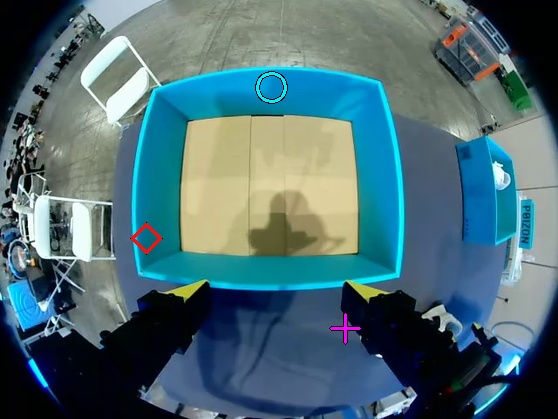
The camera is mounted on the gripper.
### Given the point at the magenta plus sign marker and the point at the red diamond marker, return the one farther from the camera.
The point at the magenta plus sign marker

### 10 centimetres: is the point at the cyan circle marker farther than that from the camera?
Yes

